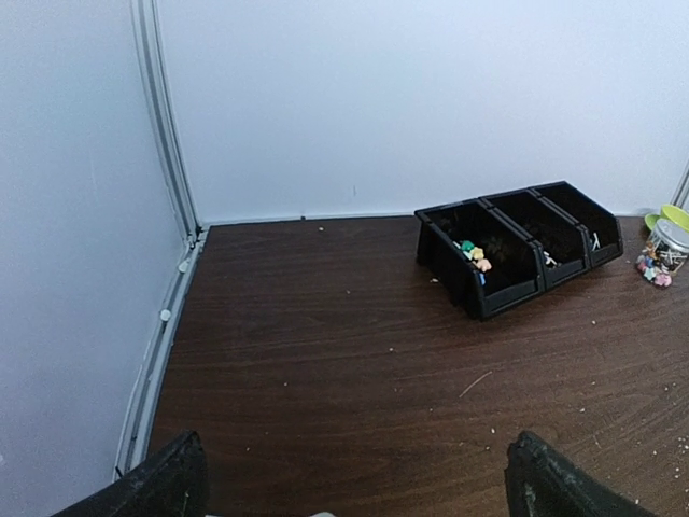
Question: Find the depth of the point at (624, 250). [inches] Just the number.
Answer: 23.2

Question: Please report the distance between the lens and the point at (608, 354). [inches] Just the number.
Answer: 15.9

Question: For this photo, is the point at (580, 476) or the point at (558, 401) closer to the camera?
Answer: point at (580, 476)

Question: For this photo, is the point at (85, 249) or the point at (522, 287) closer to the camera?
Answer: point at (85, 249)

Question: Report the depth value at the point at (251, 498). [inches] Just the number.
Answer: 11.2

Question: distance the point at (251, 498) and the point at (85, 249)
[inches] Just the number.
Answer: 12.1

